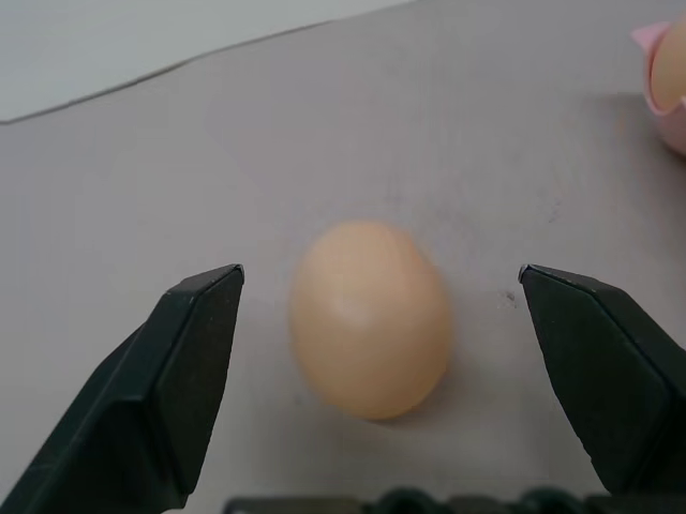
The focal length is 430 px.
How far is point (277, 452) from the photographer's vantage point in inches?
3.75

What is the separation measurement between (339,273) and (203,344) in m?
0.032

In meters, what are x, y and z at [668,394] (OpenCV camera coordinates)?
(0.046, 0.019, 0.058)

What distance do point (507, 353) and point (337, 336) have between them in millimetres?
45

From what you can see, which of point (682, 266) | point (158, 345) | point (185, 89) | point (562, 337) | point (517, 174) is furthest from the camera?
point (185, 89)

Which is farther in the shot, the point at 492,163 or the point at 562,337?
the point at 492,163

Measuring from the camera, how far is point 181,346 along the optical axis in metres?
0.065

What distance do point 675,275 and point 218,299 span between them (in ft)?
0.387

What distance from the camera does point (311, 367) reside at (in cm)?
9.1

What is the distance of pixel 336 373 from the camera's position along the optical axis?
87 millimetres

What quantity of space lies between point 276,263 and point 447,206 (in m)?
0.059

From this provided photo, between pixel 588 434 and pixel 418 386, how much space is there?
0.032m

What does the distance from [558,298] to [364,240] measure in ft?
0.140

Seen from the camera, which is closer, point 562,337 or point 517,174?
point 562,337

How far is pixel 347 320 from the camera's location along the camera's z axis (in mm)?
86

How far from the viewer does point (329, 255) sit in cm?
9.7

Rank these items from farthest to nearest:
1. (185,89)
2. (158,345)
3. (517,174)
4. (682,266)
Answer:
(185,89) > (517,174) > (682,266) > (158,345)

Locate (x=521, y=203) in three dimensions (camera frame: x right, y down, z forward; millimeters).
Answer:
(57, -18, 135)

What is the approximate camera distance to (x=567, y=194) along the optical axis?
0.438 feet

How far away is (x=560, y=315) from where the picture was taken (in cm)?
8.5

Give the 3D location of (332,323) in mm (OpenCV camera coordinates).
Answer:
(-2, 13, 87)

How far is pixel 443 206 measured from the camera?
0.139 metres

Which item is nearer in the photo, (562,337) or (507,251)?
(562,337)
